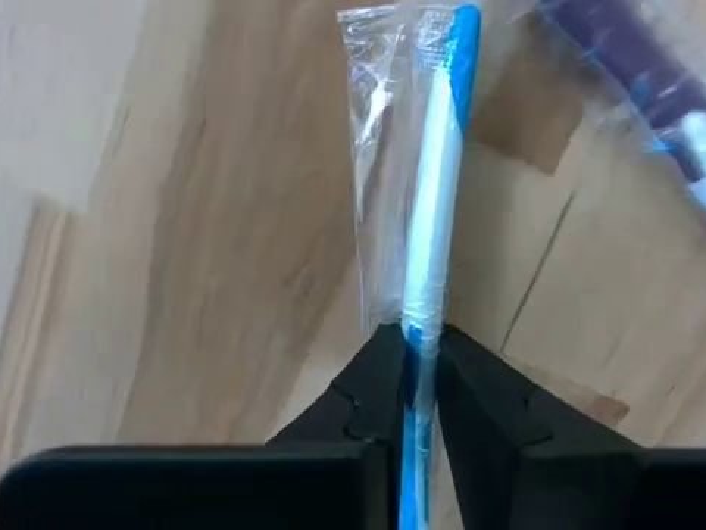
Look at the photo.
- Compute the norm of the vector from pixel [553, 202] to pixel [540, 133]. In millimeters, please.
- 13 millimeters
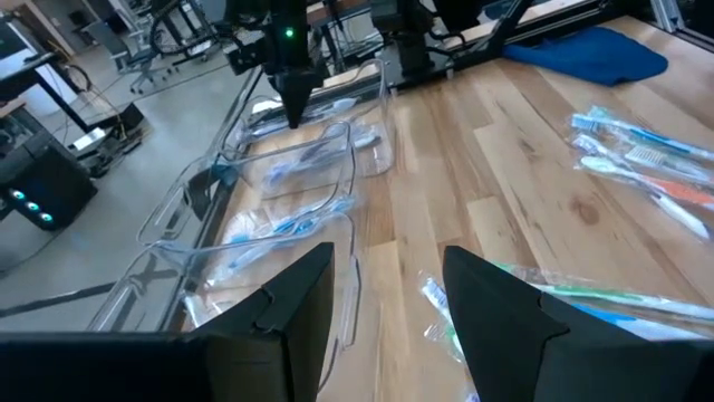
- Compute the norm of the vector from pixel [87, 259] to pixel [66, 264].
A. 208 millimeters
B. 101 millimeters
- A
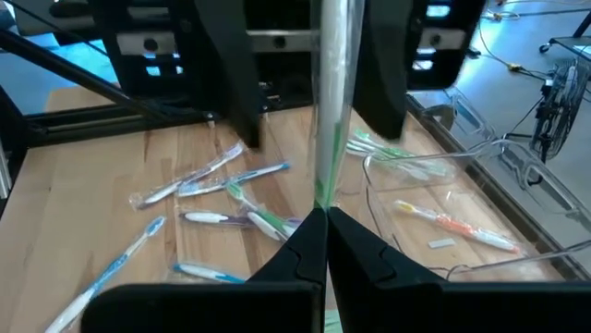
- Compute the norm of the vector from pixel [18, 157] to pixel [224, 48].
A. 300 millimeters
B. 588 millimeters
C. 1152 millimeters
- B
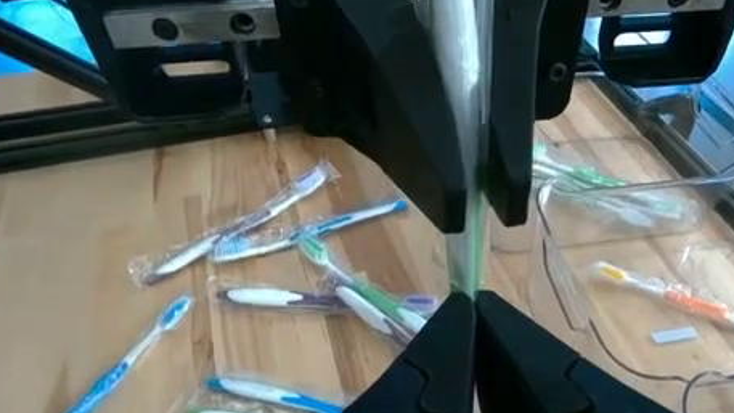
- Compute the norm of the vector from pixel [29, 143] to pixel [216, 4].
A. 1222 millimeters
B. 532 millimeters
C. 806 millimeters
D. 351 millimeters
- B
